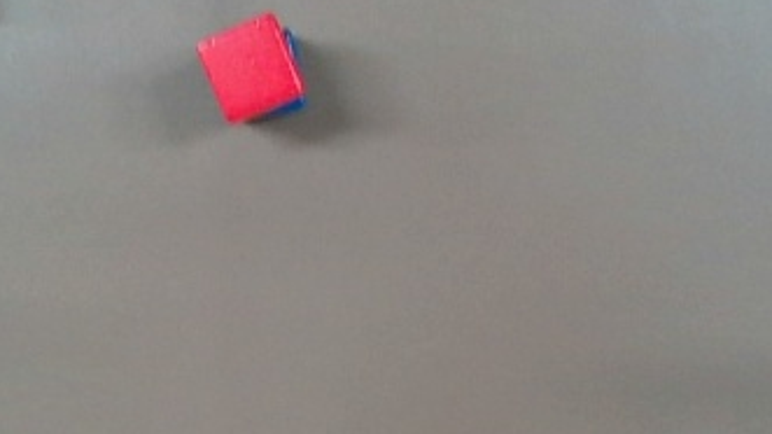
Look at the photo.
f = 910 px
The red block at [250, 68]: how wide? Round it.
Around 6 centimetres across.
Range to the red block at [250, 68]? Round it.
Somewhere near 53 centimetres.
